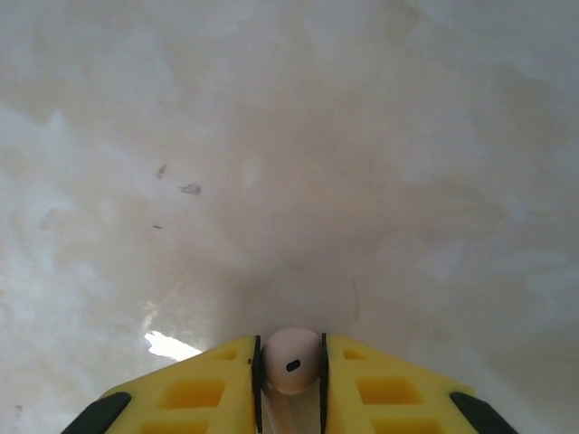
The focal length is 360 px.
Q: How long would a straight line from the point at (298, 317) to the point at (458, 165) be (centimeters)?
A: 6
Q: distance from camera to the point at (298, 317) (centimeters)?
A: 9
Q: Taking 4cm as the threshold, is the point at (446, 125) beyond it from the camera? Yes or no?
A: Yes
